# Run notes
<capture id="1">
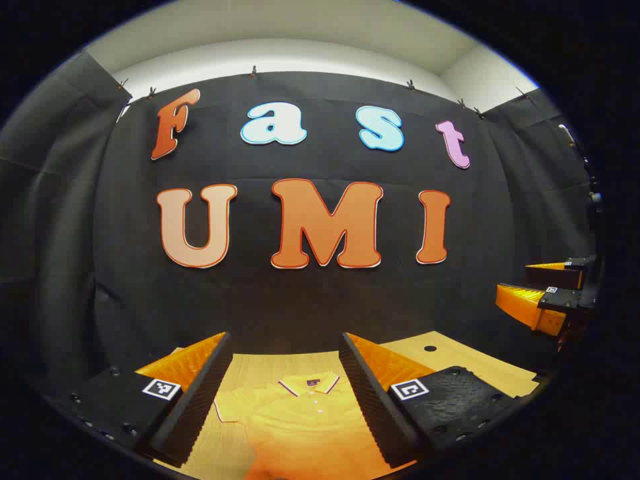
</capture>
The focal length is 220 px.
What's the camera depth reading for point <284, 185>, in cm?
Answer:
66.1 centimeters
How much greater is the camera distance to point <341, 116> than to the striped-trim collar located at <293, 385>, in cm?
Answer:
23.3 centimeters
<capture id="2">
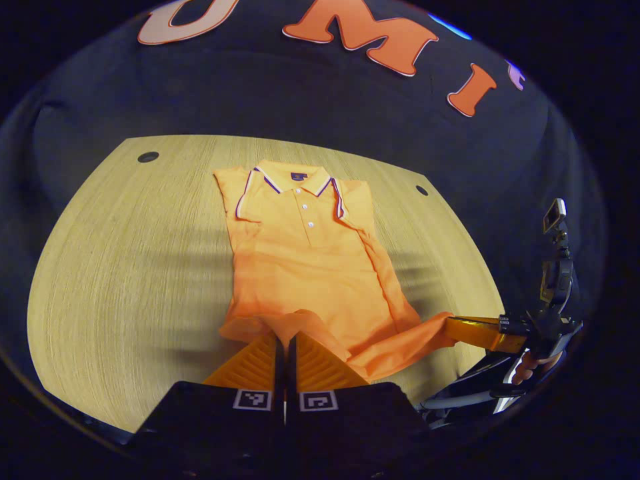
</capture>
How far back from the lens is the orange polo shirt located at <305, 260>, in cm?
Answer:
32.4 centimeters
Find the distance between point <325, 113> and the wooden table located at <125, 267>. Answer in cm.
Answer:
61.2 centimeters
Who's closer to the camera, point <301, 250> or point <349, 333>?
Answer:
point <349, 333>
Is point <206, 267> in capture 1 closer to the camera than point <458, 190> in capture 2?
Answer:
yes
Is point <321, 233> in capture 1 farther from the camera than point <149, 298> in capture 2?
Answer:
yes
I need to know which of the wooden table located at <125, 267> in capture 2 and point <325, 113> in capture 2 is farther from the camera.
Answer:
point <325, 113> in capture 2
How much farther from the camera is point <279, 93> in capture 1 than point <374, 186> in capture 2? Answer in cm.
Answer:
9.8 centimeters
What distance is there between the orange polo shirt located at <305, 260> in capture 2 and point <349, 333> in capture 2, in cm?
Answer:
13.9 centimeters
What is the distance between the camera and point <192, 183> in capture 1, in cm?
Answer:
60.5 centimeters
